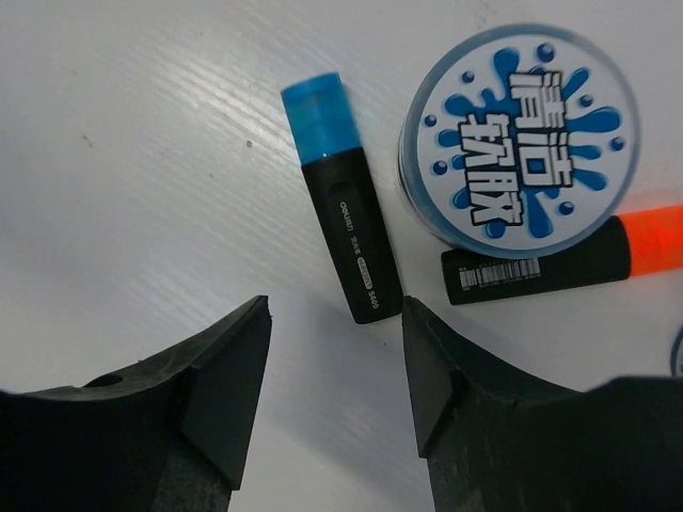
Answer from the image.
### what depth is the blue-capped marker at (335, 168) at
roughly 170 millimeters

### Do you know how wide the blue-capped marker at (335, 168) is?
roughly 26 millimeters

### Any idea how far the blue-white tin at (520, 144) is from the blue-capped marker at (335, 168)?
roughly 77 millimeters

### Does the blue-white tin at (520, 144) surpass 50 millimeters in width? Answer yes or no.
yes

